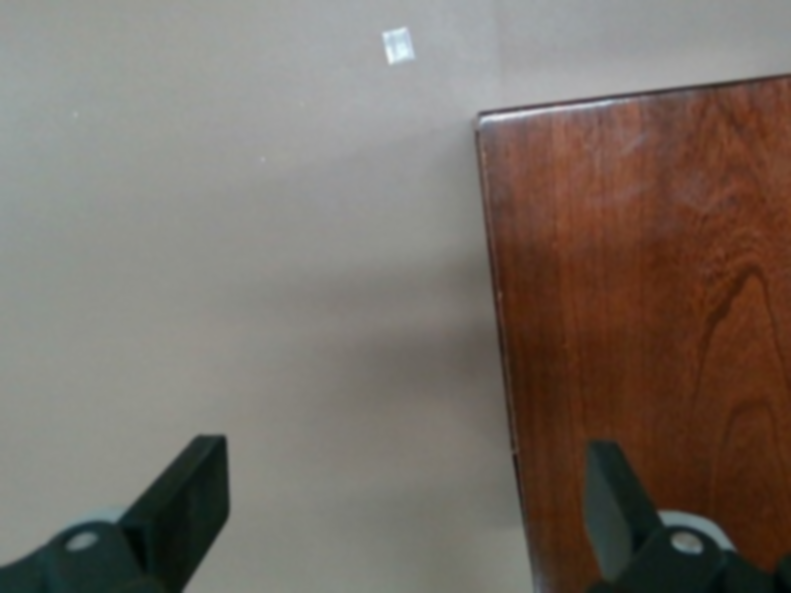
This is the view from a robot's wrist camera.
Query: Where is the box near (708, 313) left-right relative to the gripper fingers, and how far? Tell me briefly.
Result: It's 17.3 centimeters right.
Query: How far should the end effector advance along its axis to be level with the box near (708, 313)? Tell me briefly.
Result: It's 21.3 centimeters.
